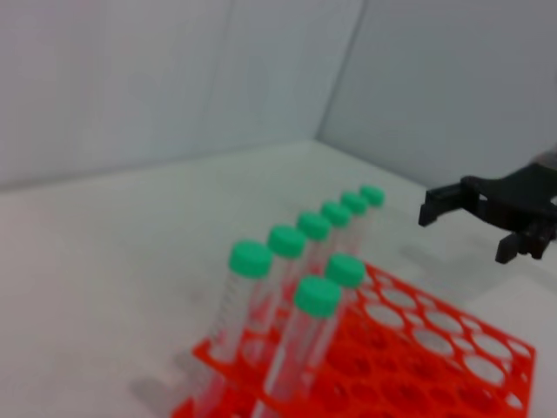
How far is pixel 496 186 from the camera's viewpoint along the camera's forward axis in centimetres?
49.6

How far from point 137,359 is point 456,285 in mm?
384

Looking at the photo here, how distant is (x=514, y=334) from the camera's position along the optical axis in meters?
0.52

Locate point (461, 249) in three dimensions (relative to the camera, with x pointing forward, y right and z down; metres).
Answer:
(0.698, 0.247, 0.050)

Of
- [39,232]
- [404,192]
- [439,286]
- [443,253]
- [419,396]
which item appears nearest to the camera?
[419,396]

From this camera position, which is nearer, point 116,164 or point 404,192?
point 116,164

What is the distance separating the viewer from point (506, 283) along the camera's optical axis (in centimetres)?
63.8

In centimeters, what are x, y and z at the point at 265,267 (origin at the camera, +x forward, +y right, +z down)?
(25.6, -0.4, 2.7)

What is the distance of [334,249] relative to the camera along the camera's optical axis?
367mm

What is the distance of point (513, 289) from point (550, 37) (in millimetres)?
413

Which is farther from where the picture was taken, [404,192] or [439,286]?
[404,192]

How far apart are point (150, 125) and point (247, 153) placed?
0.22 m

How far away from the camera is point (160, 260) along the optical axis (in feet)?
1.46

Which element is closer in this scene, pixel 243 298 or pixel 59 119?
pixel 243 298

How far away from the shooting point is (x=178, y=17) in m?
0.55

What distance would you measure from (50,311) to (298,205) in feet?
1.21

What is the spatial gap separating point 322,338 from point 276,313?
49 mm

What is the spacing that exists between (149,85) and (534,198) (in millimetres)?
394

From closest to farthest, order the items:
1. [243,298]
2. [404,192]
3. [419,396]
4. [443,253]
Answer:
[243,298] < [419,396] < [443,253] < [404,192]

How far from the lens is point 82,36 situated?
0.47 m

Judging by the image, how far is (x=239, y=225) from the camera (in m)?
0.56

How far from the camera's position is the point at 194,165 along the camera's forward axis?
2.225 feet

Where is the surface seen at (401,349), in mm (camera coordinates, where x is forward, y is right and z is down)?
(335, 81, 87)
